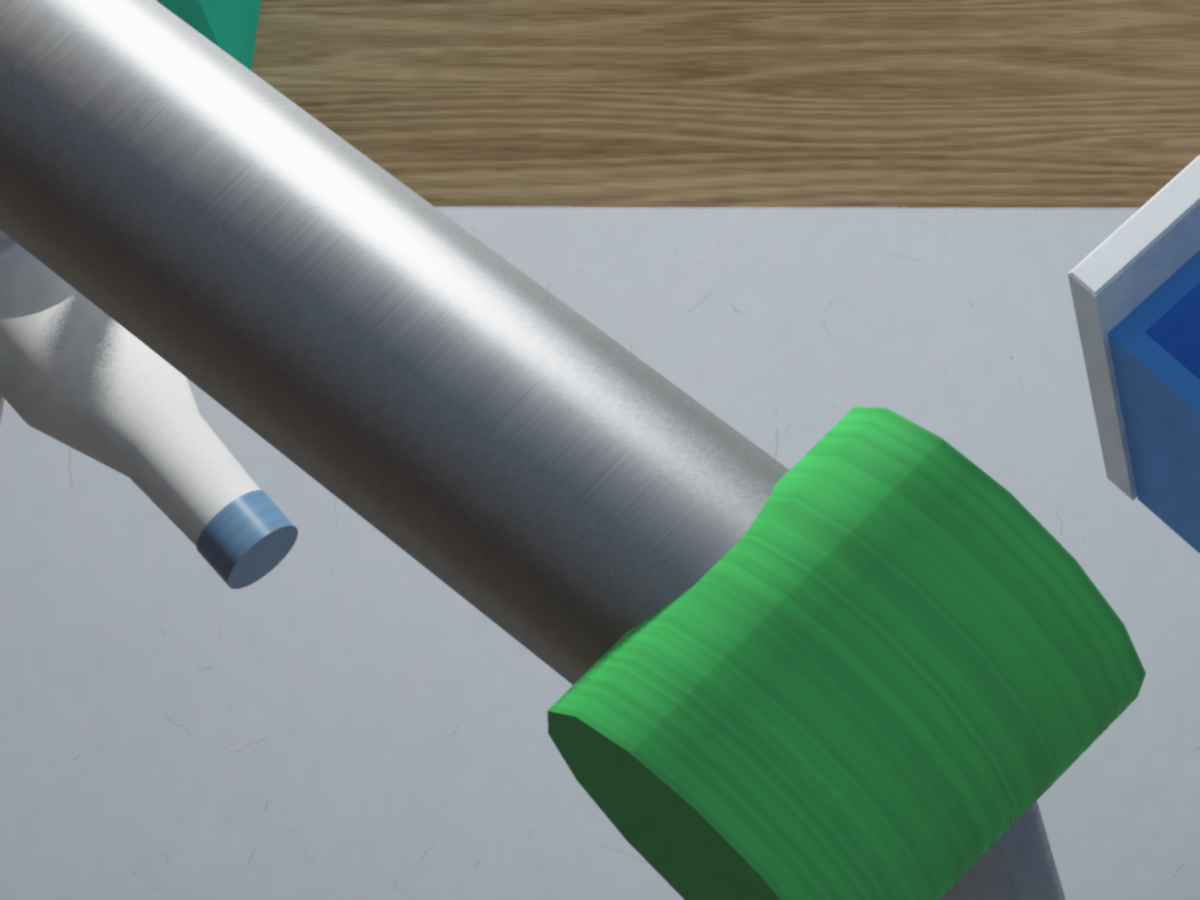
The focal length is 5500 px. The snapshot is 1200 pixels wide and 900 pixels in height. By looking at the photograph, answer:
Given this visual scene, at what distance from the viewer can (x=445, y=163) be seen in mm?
2988

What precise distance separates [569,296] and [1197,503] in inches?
21.81

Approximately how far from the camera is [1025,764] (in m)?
1.390

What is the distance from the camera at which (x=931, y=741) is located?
1.370 meters

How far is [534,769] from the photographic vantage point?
7.071 feet

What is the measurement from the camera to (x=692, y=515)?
1.412 metres

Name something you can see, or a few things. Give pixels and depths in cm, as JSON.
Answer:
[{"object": "bottle", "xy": [140, 431], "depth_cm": 184.2}]

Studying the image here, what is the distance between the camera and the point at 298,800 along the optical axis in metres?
2.166

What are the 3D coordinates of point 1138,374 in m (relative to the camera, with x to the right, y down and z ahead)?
(0.165, -0.023, 1.691)

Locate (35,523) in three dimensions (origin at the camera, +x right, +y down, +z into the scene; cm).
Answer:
(-23.0, 3.0, 224.2)

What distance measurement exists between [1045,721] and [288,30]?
1708 mm

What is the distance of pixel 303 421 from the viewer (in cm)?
148.5

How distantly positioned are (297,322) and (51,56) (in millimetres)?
125

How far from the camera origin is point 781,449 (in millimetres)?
2200

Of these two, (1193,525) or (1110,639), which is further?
(1193,525)

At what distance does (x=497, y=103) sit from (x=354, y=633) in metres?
0.847

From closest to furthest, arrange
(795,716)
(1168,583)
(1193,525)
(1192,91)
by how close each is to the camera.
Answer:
(795,716) < (1193,525) < (1168,583) < (1192,91)

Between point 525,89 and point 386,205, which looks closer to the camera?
point 386,205
